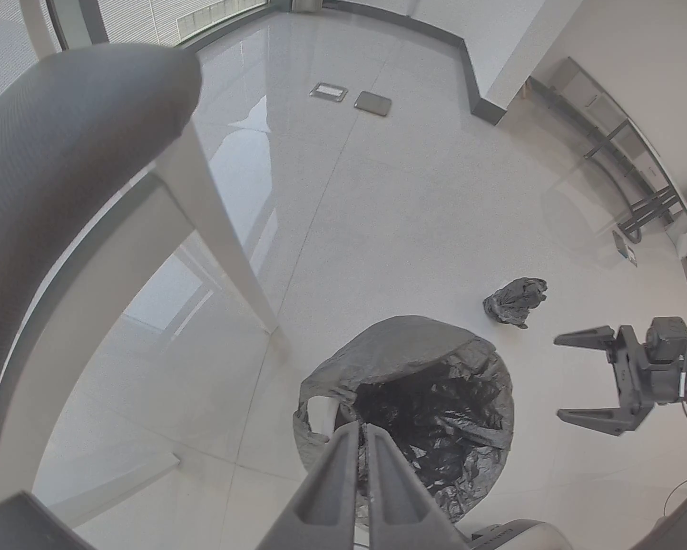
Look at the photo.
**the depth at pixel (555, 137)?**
113.7 cm

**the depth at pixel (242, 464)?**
35.2 cm

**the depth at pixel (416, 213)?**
63.1 cm

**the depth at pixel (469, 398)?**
27.5 cm

